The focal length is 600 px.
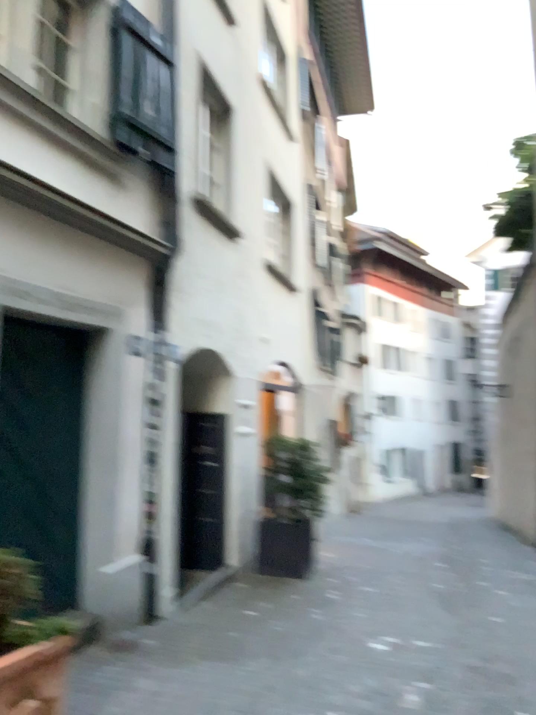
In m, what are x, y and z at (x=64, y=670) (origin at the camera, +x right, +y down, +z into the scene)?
(-0.89, 1.40, 2.63)

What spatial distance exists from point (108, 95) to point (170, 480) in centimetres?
297

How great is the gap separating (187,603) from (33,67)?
13.4 feet

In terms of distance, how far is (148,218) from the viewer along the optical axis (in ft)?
15.3

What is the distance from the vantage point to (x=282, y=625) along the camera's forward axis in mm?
4508

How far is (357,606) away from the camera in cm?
494

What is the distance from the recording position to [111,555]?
14.3ft

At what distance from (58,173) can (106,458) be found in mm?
1967

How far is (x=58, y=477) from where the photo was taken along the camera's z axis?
13.1ft

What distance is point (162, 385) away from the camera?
4789 mm

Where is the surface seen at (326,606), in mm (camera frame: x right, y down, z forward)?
(493, 2112, 4941)

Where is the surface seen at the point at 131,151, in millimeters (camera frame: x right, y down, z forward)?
(-1017, -1491, 4496)

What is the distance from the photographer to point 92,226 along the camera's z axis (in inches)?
157

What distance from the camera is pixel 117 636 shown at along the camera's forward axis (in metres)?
4.17

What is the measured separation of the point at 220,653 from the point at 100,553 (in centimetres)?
109

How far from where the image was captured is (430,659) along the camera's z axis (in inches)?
156

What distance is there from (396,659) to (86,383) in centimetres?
282

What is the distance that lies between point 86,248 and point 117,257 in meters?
0.37
